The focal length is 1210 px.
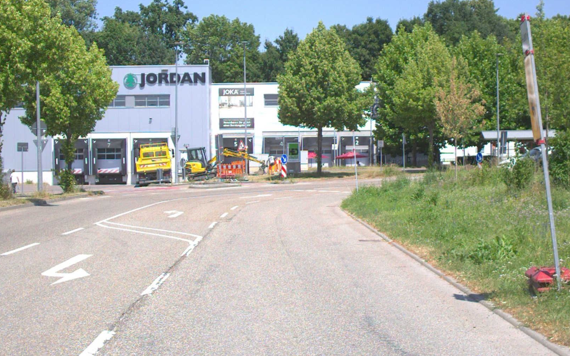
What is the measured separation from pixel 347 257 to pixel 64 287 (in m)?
6.22

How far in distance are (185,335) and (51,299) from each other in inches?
124

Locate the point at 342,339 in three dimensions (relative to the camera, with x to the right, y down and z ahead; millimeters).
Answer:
(496, 1390, 10497)

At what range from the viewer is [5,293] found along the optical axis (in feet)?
45.7

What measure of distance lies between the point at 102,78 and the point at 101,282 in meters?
39.9

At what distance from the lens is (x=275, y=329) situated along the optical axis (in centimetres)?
1107

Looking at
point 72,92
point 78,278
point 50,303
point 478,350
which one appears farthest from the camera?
point 72,92

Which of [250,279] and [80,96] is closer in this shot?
[250,279]

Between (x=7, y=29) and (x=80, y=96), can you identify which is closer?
(x=7, y=29)

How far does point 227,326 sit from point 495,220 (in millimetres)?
13032

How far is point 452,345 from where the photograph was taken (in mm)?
10240

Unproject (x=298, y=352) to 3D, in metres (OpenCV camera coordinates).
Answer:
(0.11, 1.39, 9.72)

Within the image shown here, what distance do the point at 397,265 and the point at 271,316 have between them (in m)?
6.46

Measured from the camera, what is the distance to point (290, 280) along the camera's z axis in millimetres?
15909

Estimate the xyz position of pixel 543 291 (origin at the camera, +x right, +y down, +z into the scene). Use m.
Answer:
(2.74, 1.20, 12.89)

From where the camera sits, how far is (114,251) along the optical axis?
20.7 metres

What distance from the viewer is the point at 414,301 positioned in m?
13.5

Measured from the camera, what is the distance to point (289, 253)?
20356mm

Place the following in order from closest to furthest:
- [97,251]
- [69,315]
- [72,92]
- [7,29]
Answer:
[69,315]
[97,251]
[7,29]
[72,92]

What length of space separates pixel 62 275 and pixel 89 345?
6428 mm

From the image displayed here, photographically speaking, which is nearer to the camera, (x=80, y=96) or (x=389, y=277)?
(x=389, y=277)

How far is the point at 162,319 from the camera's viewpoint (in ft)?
38.8

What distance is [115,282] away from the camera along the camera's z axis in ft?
49.9
